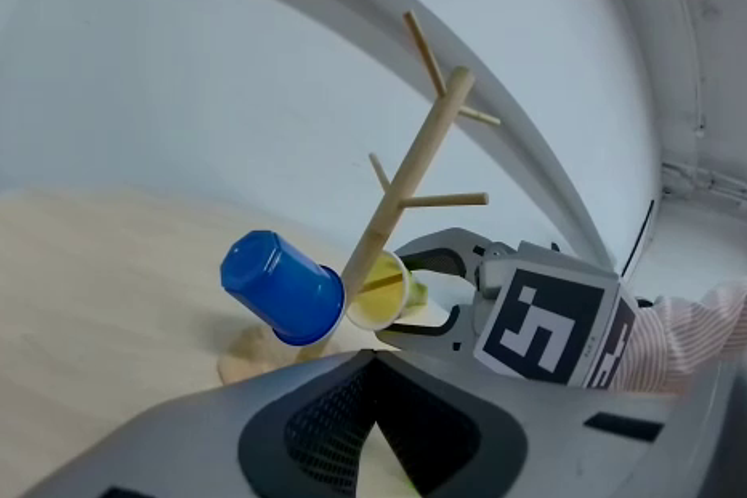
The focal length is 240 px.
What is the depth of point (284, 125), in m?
0.657
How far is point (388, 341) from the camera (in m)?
0.211
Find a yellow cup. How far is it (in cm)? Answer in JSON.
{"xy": [388, 293], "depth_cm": 22.7}
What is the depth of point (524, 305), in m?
0.113
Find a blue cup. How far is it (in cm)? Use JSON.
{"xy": [300, 297], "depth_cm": 15.7}
